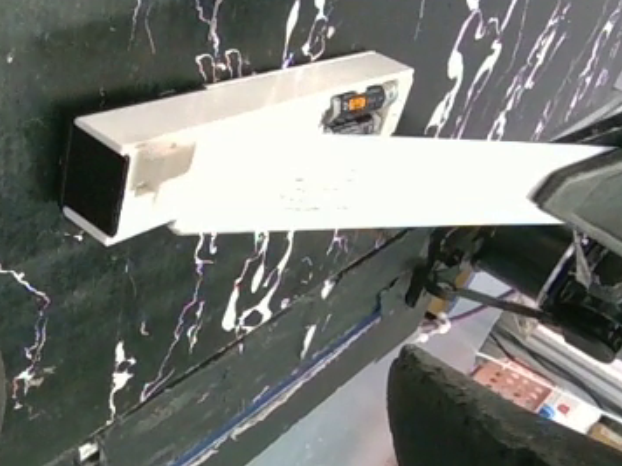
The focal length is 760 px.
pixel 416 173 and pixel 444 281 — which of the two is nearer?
pixel 416 173

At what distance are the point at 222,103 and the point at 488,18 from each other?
217 mm

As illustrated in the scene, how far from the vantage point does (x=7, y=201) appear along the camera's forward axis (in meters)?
0.19

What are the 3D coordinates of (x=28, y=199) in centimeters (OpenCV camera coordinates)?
(-7.5, -0.9, 19.2)

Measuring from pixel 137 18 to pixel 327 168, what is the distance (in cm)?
6.3

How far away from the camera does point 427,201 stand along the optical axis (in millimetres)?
217

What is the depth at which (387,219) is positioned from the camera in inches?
8.39

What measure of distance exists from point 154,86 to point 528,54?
32.3cm

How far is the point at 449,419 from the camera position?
0.11 m

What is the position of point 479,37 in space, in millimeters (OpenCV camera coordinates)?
(82, -98, 396)

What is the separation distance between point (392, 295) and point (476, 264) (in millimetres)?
105

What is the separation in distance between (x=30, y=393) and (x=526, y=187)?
168 millimetres

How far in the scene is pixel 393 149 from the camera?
0.659ft

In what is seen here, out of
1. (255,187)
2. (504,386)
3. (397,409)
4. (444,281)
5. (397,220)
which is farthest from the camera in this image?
(504,386)

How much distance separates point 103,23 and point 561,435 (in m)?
0.14

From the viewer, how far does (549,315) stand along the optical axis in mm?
557

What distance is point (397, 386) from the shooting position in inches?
5.46

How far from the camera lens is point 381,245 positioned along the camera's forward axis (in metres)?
0.44

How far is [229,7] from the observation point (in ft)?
0.73

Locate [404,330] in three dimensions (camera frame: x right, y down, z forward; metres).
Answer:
(0.069, 0.075, 0.588)

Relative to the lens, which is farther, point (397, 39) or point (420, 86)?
point (420, 86)

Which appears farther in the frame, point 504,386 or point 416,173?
point 504,386

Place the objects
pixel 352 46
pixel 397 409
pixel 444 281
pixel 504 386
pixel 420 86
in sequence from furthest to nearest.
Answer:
pixel 504 386
pixel 444 281
pixel 420 86
pixel 352 46
pixel 397 409
